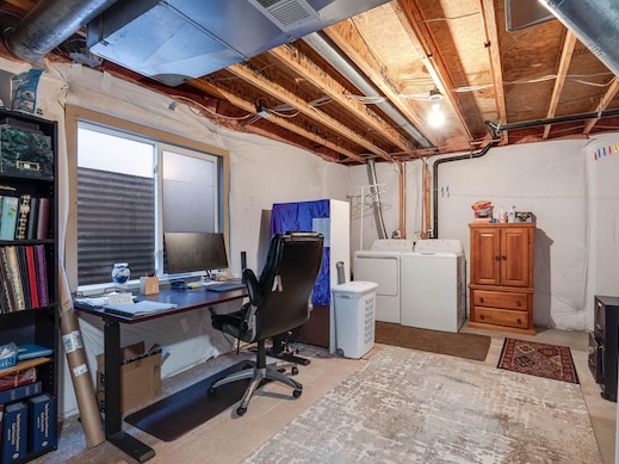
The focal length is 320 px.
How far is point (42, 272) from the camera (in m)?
1.80
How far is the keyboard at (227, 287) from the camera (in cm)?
260.9
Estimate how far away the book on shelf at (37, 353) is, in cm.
182.0
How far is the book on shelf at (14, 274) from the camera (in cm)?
170.3
